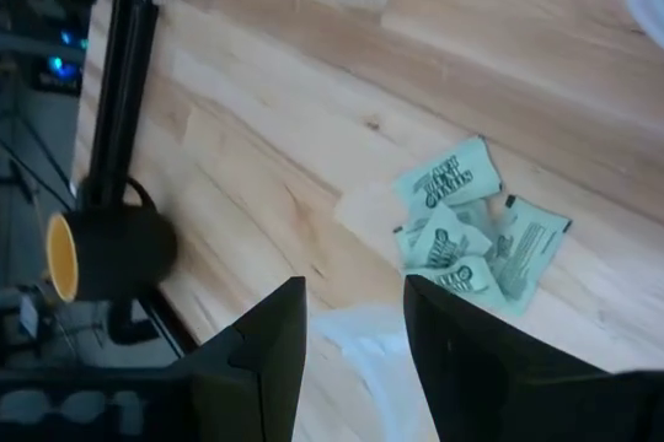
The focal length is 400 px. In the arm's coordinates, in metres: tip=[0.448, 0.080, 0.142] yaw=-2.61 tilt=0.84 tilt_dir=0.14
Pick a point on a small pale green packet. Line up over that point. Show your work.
Small pale green packet: pixel (465, 278)
Spot straight below the gripper: (535, 250)
Offset right in the picture ≈ -0.032 m
Offset up in the picture ≈ -0.017 m
Picture right, in the arm's axes = (cos(yaw), sin(yaw)) = (cos(-2.61), sin(-2.61)) = (-0.862, -0.507)
Picture up, in the arm's axes = (-sin(yaw), cos(yaw)) = (0.507, -0.862)
Move = offset right × picture right + offset up × picture up = -0.032 × (-0.862, -0.507) + (-0.017) × (0.507, -0.862) = (0.019, 0.031) m
New position = tip + move = (0.448, 0.080) + (0.019, 0.031) = (0.467, 0.111) m
Distance to move = √(0.019² + 0.031²) = 0.036 m
Lined up already (within 0.02 m)? 0.036 ≥ 0.02, so no
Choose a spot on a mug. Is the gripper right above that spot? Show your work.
Mug: pixel (111, 243)
Spot straight below the gripper: (535, 250)
Offset right in the picture ≈ -0.346 m
Offset up in the picture ≈ -0.013 m
Picture right, in the arm's axes = (cos(yaw), sin(yaw)) = (cos(-2.61), sin(-2.61)) = (-0.862, -0.507)
Picture up, in the arm's axes = (-sin(yaw), cos(yaw)) = (0.507, -0.862)
Move = offset right × picture right + offset up × picture up = -0.346 × (-0.862, -0.507) + (-0.013) × (0.507, -0.862) = (0.292, 0.187) m
New position = tip + move = (0.448, 0.080) + (0.292, 0.187) = (0.740, 0.267) m
Distance to move = √(0.292² + 0.187²) = 0.347 m
Lined up (within 0.02 m)? 0.347 ≥ 0.02, so no
